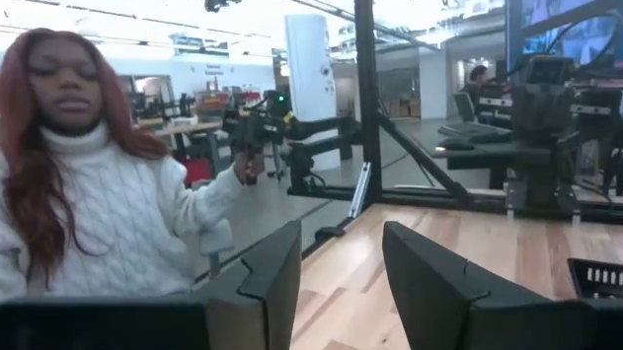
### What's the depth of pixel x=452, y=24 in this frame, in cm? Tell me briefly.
Pixel x=452, y=24 has a depth from the camera of 412.2 centimetres.

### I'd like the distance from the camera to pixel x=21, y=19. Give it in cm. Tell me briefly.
Seen from the camera, pixel x=21, y=19 lies at a depth of 338.6 centimetres.

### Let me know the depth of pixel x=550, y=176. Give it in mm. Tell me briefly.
Looking through the camera, pixel x=550, y=176 is about 629 millimetres away.

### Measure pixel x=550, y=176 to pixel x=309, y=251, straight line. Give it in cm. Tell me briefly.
Between pixel x=550, y=176 and pixel x=309, y=251, the distance is 50.0 centimetres.

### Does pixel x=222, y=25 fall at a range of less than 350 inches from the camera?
Yes.

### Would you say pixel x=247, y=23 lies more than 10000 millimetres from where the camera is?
No.

